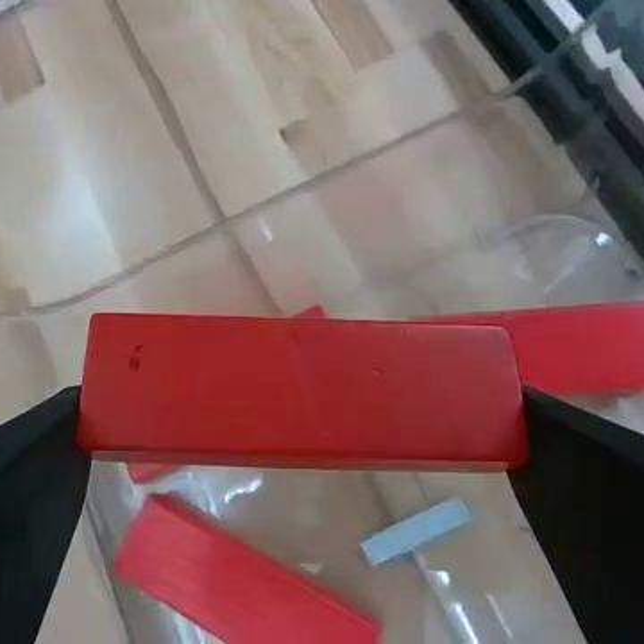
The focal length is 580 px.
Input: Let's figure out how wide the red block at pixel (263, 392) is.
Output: 2.4 centimeters
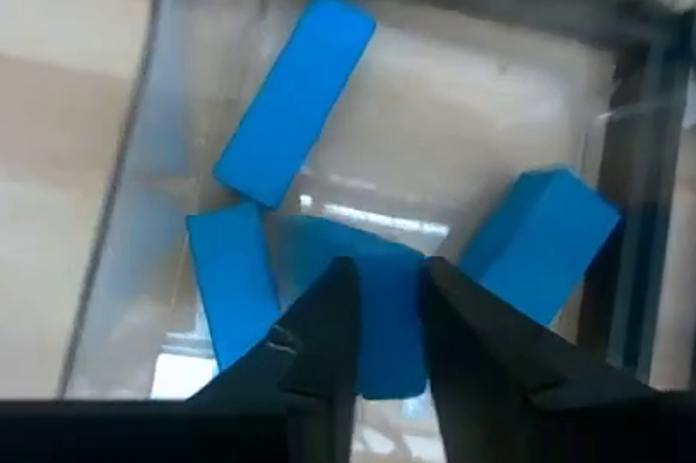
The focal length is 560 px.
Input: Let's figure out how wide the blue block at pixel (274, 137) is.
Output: 2.5 centimeters
